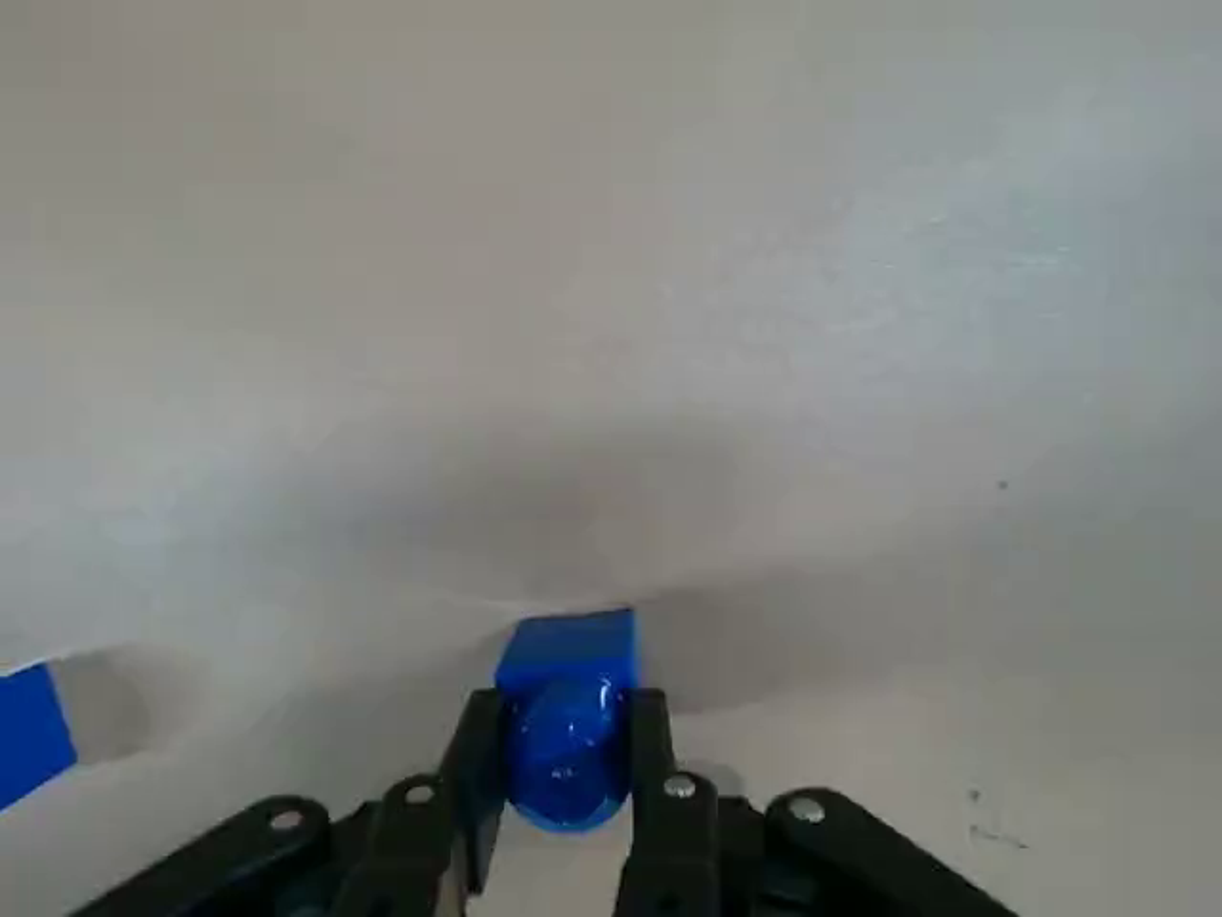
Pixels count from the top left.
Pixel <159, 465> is 0 millimetres above the work surface.
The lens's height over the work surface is 190 millimetres.
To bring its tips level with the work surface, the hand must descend 40 millimetres.
